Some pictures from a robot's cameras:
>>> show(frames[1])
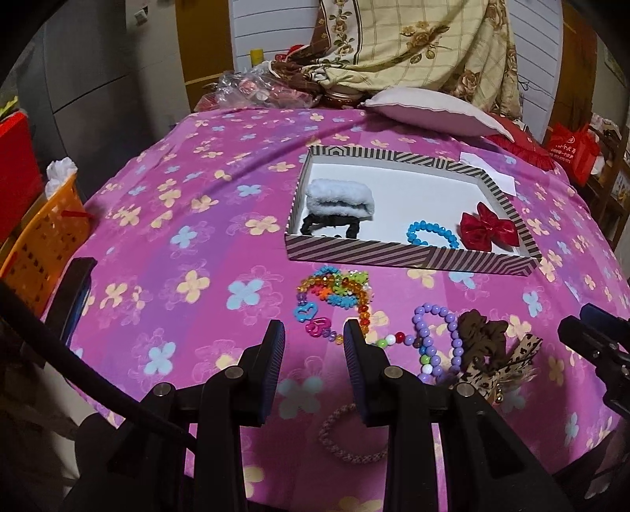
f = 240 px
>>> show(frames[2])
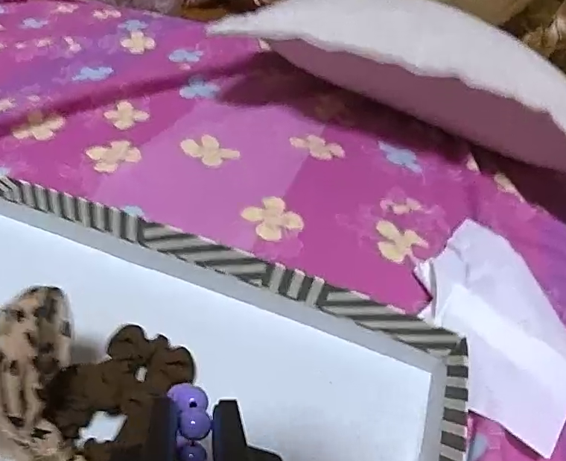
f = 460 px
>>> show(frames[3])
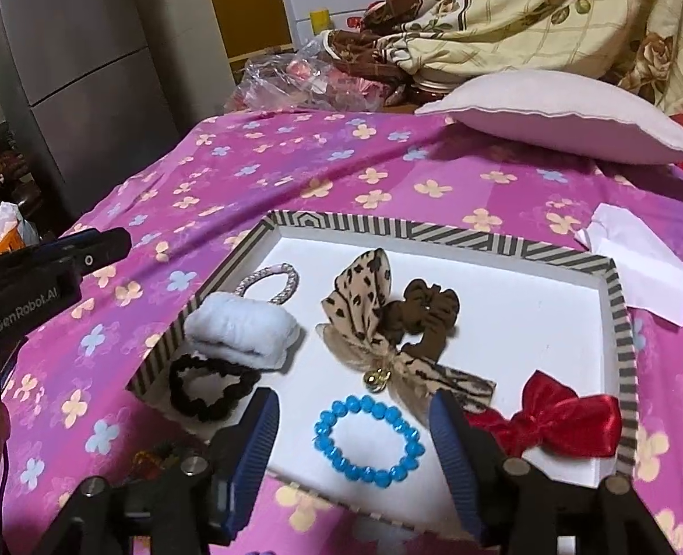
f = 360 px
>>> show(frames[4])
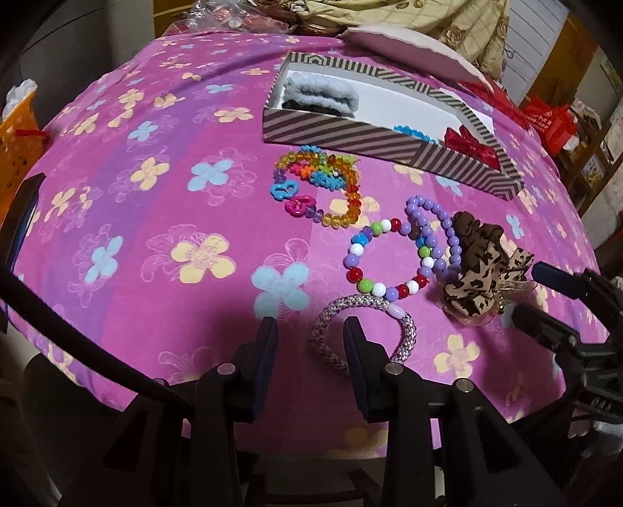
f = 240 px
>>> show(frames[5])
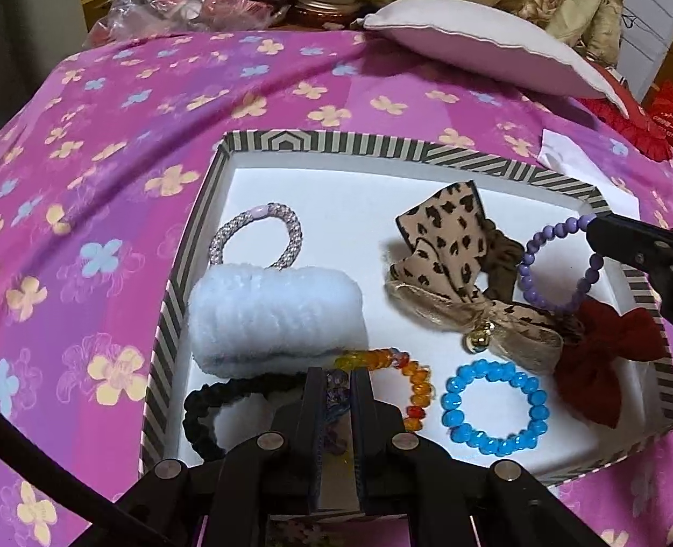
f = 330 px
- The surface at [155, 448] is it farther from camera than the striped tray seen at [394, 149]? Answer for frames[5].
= no
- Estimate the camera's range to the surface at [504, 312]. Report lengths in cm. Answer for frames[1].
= 20.9
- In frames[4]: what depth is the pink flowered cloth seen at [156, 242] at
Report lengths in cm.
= 14.2
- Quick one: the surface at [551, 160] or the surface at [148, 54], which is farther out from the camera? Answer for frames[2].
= surface at [148, 54]
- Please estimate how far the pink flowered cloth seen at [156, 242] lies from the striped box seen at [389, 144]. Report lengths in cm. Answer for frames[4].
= 21.1
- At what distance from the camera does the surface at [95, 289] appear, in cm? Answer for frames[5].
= 17.8
